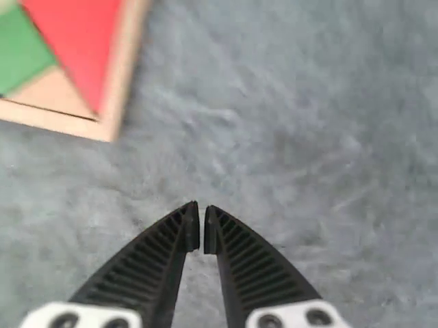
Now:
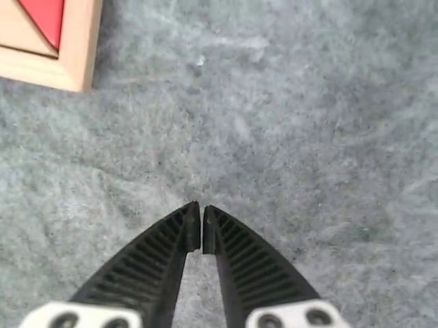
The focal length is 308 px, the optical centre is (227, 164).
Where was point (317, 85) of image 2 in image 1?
[271, 135]
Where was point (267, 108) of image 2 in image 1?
[237, 151]
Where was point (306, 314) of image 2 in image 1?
on the gripper
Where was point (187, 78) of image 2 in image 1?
[181, 130]
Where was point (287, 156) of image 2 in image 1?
[251, 183]
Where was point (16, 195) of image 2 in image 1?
[57, 210]
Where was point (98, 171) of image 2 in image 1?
[117, 194]
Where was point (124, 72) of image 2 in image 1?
[138, 126]
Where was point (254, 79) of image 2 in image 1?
[228, 131]
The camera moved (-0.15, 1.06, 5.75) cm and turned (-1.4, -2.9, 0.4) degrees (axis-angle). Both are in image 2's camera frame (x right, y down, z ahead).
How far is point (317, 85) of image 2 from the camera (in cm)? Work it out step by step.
Same point in image 1: (271, 135)
Lens distortion: small
With the camera's turn undone = (271, 135) rotated by (1.4, 2.9, -0.4) degrees = (287, 127)
Disparity in y = 127 - 85 = 42 px
Pixels from centre = 127 - 164 = -37 px
Depth = (focal length * move down - pixels from centre * move ahead) / disparity = (308 * 1.06 - (-37) * 5.75) / 42 = (326.48 - (-212.75)) / 42 = 539.23 / 42 = 12.8 cm
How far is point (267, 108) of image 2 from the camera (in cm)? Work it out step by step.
Same point in image 1: (237, 151)
Lens distortion: small
With the camera's turn undone = (237, 151) rotated by (1.4, 2.9, -0.4) degrees = (253, 143)
Disparity in y = 143 - 108 = 35 px
Pixels from centre = 143 - 164 = -21 px
Depth = (focal length * move down - pixels from centre * move ahead) / disparity = (308 * 1.06 - (-21) * 5.75) / 35 = (326.48 - (-120.75)) / 35 = 447.23 / 35 = 12.8 cm
